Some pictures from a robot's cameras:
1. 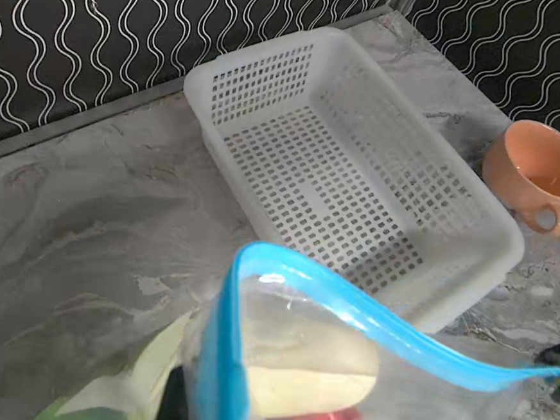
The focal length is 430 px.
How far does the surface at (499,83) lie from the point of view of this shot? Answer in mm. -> 834mm
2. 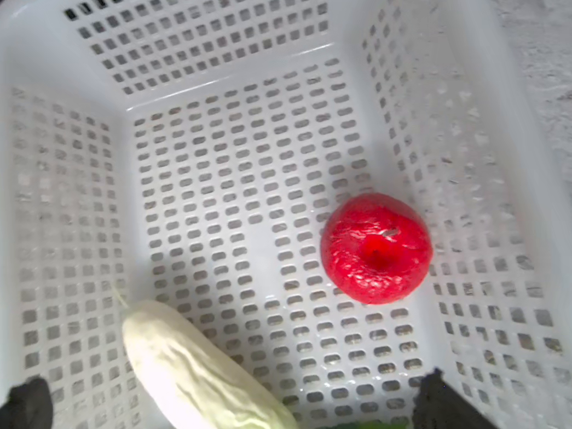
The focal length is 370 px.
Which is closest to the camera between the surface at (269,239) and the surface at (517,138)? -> The surface at (517,138)
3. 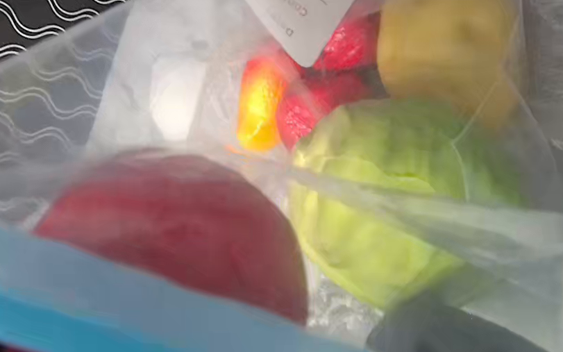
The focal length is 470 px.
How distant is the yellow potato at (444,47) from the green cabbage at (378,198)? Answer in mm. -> 83mm
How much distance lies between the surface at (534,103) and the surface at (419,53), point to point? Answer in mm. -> 65mm
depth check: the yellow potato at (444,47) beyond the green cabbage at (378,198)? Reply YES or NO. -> YES
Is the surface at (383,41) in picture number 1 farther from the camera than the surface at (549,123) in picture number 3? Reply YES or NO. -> YES
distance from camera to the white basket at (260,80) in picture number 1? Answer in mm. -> 574mm
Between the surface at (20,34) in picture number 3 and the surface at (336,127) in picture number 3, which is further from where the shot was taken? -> The surface at (20,34) in picture number 3
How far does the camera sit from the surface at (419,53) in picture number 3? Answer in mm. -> 232mm
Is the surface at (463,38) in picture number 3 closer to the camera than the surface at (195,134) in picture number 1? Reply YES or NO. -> YES
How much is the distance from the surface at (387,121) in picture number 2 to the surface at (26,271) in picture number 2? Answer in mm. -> 238mm
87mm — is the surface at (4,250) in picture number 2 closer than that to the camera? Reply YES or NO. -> NO
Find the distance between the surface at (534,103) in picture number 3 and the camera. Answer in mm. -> 253mm
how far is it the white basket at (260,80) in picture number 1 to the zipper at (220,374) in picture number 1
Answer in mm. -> 527mm
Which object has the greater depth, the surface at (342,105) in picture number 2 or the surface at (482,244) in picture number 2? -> The surface at (342,105) in picture number 2
